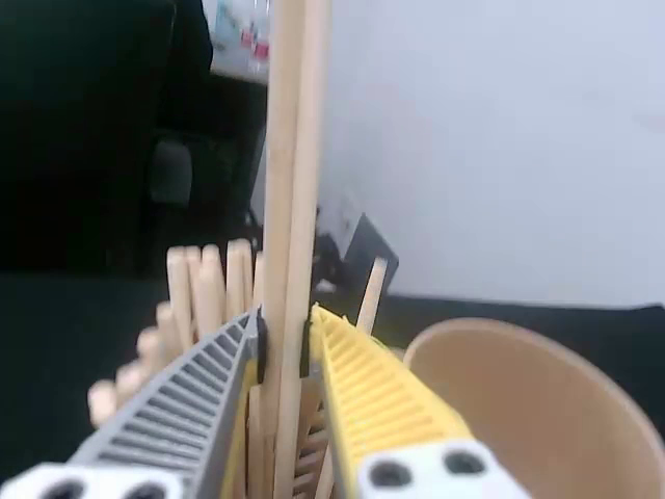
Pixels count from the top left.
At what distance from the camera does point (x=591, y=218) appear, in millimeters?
822 mm

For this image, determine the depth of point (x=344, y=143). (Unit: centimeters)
156.1 cm

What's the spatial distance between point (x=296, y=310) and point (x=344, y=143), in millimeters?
1485 mm

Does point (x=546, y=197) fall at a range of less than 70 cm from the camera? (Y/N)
N

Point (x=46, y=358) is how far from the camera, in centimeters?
33.8 cm

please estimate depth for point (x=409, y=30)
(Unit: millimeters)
1276 mm

